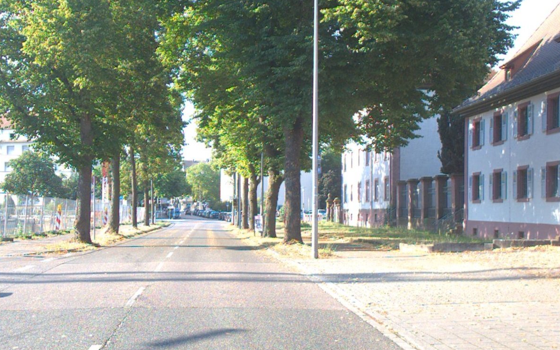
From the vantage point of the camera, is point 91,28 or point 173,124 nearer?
point 91,28

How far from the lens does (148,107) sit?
40111mm

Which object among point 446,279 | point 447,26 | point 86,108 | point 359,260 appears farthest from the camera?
point 86,108

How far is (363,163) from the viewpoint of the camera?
247ft

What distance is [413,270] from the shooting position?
16.4m

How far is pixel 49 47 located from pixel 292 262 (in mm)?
10782

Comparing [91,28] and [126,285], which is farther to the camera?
[91,28]

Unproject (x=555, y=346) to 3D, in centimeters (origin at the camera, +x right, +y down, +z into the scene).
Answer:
(284, 170, 807)

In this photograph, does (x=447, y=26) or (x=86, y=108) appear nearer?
(x=447, y=26)

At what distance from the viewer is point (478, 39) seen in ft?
80.7

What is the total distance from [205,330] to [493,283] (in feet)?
22.6

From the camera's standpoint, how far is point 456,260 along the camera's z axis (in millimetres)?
19213

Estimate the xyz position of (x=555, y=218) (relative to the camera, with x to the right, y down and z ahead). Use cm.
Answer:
(1221, 185, 3490)

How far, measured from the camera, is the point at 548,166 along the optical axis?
3567 cm

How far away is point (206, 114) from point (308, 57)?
21.0 m

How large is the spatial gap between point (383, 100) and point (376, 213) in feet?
136

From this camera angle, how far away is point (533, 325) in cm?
939

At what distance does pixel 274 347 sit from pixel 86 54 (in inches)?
718

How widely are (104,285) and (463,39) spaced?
1455cm

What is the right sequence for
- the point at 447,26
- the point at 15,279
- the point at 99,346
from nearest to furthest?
the point at 99,346, the point at 15,279, the point at 447,26

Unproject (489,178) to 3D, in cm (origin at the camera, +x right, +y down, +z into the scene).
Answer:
(1144, 20, 4279)

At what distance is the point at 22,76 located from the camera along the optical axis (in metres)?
29.0

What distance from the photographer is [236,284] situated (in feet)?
45.8
